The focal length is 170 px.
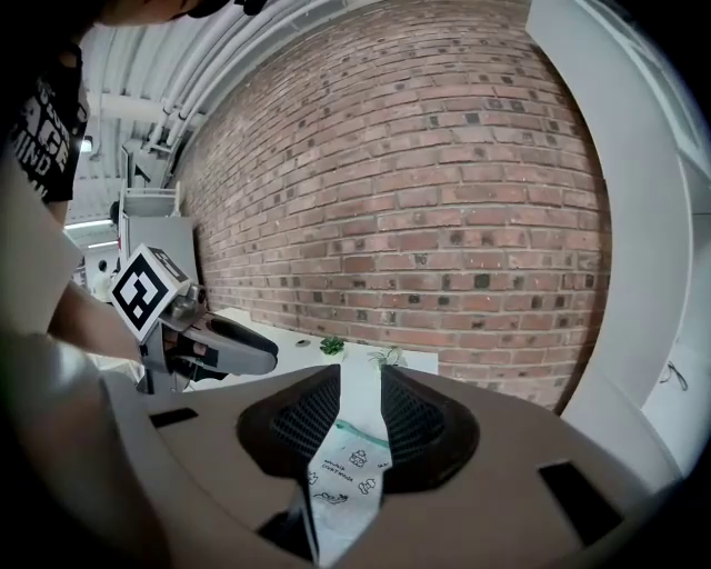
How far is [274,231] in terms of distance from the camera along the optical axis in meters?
0.659

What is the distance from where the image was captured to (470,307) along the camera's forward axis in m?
0.420

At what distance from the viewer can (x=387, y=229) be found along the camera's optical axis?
0.475 meters

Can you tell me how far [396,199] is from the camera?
1.468ft

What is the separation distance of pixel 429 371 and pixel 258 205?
0.945 meters

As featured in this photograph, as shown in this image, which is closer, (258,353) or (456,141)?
(258,353)

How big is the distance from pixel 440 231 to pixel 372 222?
19.8 cm

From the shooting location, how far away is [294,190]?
0.579 meters

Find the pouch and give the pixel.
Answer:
(347, 472)

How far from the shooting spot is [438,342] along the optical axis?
475 mm

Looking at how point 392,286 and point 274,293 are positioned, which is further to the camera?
point 274,293

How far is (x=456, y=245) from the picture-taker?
408 mm

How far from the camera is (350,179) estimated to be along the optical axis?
486mm

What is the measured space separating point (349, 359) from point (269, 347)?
1.147 feet

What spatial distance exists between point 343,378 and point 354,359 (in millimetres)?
89

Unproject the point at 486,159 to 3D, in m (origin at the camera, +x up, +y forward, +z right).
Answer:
(0.334, 0.324, 0.343)

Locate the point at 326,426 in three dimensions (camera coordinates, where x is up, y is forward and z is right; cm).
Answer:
(-8.4, 7.9, -1.9)

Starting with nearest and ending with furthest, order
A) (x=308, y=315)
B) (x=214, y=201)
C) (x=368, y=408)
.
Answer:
1. (x=368, y=408)
2. (x=308, y=315)
3. (x=214, y=201)
